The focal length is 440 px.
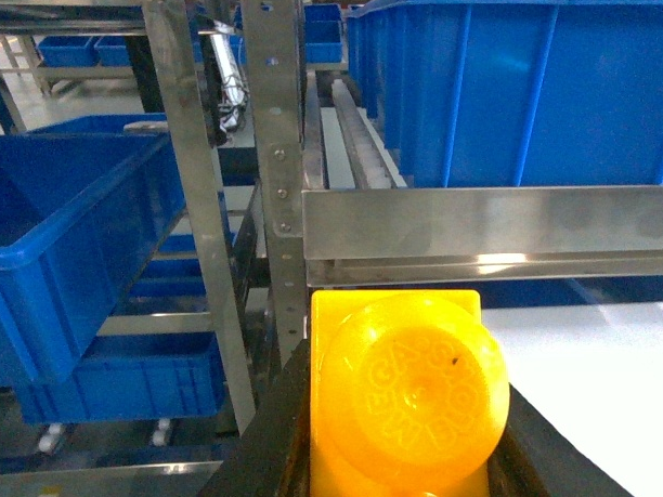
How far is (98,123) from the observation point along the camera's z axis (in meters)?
1.137

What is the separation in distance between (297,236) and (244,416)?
36.4 centimetres

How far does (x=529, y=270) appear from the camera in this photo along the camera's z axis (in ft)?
1.449

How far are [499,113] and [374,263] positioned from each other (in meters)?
0.178

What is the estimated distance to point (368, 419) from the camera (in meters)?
0.063

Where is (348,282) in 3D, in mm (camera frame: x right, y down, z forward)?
(17, 34, 444)

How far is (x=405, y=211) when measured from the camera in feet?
1.314

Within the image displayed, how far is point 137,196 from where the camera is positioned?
0.678 meters

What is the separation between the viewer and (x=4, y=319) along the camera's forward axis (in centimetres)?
42.0

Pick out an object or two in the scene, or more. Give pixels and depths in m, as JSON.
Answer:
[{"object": "larger blue bin", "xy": [506, 88], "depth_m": 0.351}, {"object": "orange-yellow brick", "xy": [403, 396], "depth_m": 0.064}, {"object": "deep blue bin", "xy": [62, 230], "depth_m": 0.468}, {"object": "rack post", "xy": [273, 153], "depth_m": 0.484}]

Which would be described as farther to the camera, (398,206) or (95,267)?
(95,267)

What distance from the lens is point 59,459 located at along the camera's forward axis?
0.858m

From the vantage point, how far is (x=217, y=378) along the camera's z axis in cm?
90.0

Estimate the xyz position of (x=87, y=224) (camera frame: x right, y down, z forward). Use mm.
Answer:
(-287, -28, 521)

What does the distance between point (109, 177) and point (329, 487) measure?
0.616 metres

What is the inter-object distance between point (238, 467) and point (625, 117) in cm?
42.4

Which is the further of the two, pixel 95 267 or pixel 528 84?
pixel 95 267

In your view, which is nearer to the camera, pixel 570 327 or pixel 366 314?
pixel 366 314
